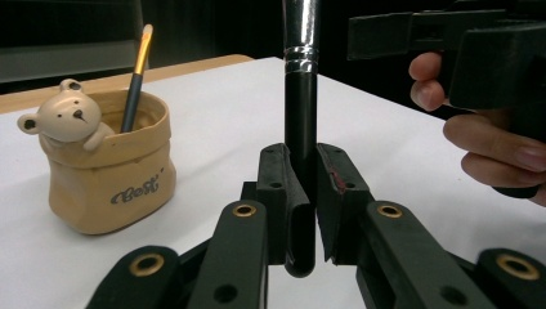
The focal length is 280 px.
**Question:** Depth order question: does the point at <292, 104> come after the point at <416, 22> going away from the camera? Yes or no?
**Answer:** No

**Question:** Determine whether the point at <381, 215> is located at a distance greater than 10 cm from the camera. Yes or no?
**Answer:** No

**Question:** what depth is the tan pot at <110, 174> at
Answer in cm.
**Answer:** 17.0 cm

**Question:** depth from camera for the point at <464, 177>
Answer in cm.
**Answer:** 32.4 cm

**Question:** Depth ordering question: the point at <41, 131> in front of the point at <222, 160> relative to the camera? Yes or no?
**Answer:** Yes

**Question:** Along the viewing direction, how far away is the point at <228, 30>, in cm?
**Answer:** 142.1 cm

**Question:** Please estimate how far the point at <222, 160> lies from the tan pot at <110, 174>. Answer in cm.
**Answer:** 12.4 cm

